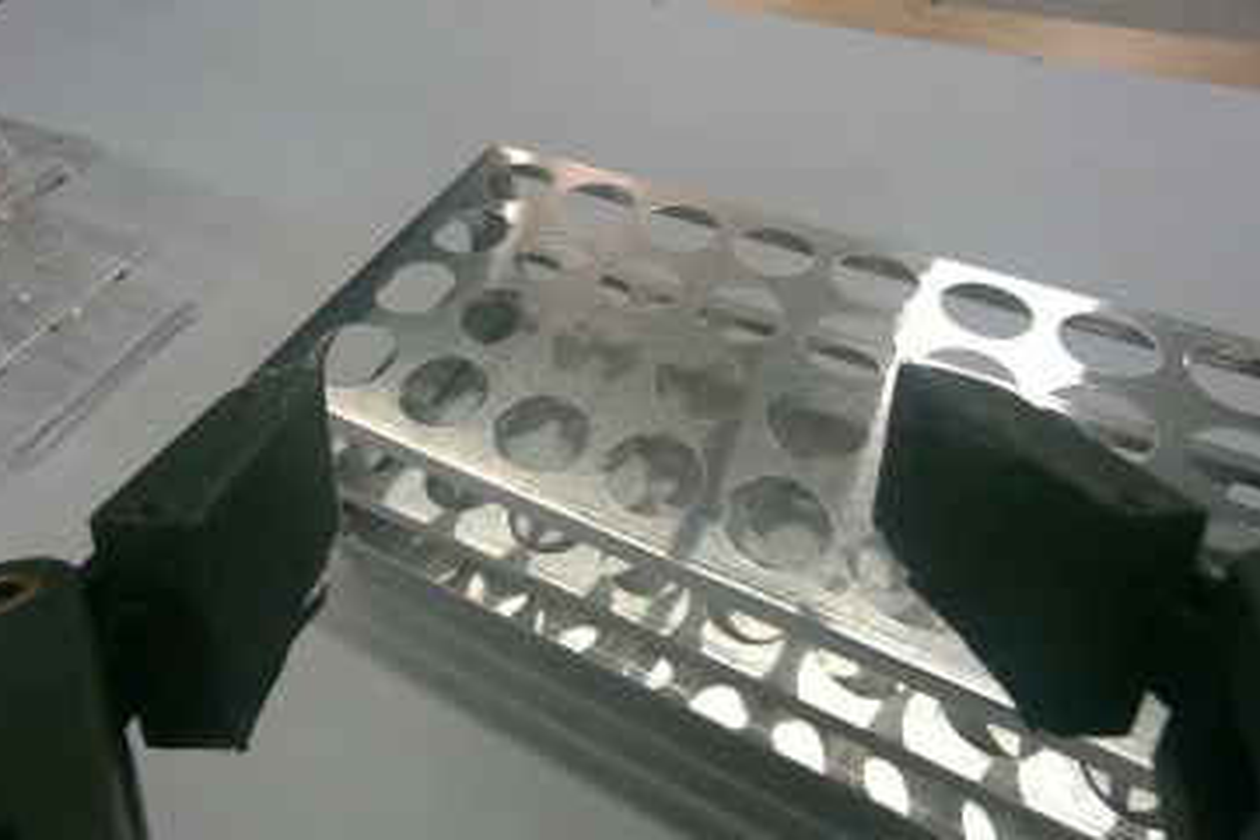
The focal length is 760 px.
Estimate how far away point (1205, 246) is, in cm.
27.6
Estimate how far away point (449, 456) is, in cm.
14.3
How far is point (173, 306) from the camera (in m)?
0.276
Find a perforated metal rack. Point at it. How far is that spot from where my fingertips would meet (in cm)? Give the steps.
Where the fingertips would meet: at (611, 478), depth ≈ 11.2 cm
Perforated metal rack: at (610, 348), depth ≈ 15.8 cm
Forward = object depth - fingertip depth = 15.8 - 11.2 = 4.6 cm
Right of the fingertips ≈ 0.4 cm
Down from the fingertips ≈ -2.4 cm
Distance = √(forward² + right² + down²) = √(4.6² + 0.4² + (-2.4)²) = 5.2 cm
